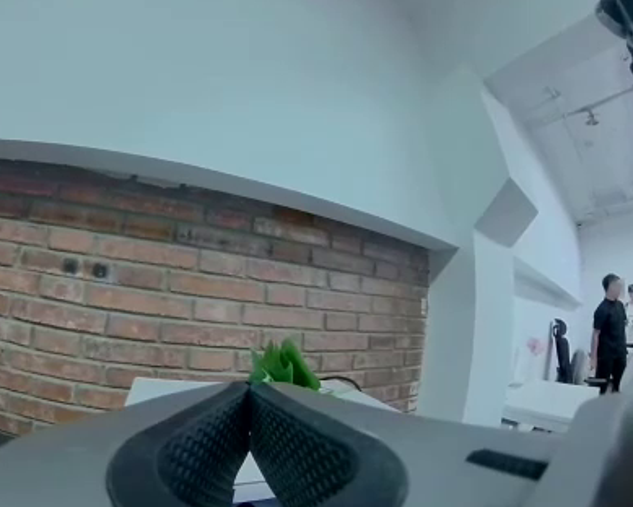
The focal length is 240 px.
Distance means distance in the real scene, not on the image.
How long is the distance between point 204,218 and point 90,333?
1.252 feet

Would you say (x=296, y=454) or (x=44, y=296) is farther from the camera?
(x=44, y=296)

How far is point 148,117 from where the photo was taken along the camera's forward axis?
1.275ft

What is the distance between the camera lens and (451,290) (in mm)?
893

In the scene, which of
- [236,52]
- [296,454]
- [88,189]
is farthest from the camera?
[236,52]

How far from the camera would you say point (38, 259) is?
1.045 ft

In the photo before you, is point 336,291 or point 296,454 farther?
point 336,291

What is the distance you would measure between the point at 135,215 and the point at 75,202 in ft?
0.50

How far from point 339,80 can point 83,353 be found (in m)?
1.02

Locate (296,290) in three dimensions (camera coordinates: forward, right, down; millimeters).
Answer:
(659, -51, 99)

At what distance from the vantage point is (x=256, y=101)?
1.742 ft

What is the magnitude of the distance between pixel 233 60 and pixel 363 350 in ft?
2.97

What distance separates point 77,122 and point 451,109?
1.26m

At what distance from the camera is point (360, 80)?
770 mm

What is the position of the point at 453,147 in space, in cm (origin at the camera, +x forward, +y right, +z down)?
(92.5, 55.0, -41.2)

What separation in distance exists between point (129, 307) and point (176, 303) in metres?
0.11

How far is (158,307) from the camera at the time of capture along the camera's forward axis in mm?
460

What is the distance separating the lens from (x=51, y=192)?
0.35 meters

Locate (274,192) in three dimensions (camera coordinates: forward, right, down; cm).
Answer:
(54.8, -9.3, -14.0)

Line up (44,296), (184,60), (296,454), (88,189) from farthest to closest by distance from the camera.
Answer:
(184,60), (88,189), (44,296), (296,454)

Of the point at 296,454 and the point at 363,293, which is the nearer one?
the point at 296,454

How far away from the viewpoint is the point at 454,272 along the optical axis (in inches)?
35.32

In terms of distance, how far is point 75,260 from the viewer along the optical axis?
0.37 metres
